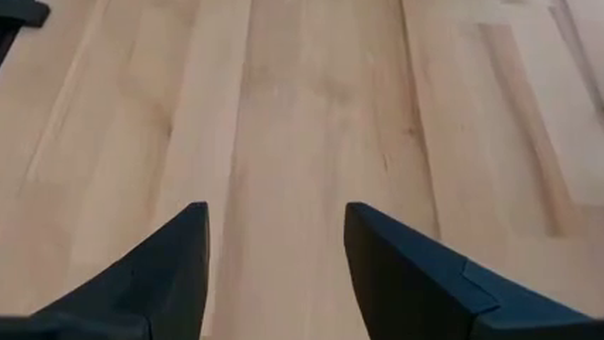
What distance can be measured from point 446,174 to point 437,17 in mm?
166

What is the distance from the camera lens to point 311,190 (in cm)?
31.5

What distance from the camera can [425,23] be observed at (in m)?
0.417

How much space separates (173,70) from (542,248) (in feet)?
0.943

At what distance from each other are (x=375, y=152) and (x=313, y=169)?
1.90 inches

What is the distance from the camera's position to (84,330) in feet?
0.119

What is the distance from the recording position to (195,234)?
8.5 centimetres

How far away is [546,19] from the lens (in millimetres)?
438

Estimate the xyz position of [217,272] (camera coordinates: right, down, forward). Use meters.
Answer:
(-0.052, 0.062, 0.277)

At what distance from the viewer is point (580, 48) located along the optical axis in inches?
16.55

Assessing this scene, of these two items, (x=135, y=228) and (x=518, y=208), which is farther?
(x=518, y=208)

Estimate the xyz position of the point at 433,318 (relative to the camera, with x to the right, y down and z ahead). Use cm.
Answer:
(1.9, 2.2, 7.4)

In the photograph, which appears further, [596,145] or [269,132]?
[596,145]

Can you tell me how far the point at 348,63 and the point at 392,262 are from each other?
1.028ft

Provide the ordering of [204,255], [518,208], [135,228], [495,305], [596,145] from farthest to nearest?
[596,145] → [518,208] → [135,228] → [204,255] → [495,305]

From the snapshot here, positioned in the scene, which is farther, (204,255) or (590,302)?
(590,302)

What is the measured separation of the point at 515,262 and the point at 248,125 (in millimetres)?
195

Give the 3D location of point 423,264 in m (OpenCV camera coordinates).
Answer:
(0.019, 0.015, 0.078)

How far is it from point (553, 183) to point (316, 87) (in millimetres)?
179

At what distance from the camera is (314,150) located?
33.2 centimetres

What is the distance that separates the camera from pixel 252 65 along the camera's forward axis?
0.367m

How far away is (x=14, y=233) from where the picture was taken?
271mm

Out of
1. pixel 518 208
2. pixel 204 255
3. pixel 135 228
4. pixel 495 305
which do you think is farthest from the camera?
pixel 518 208
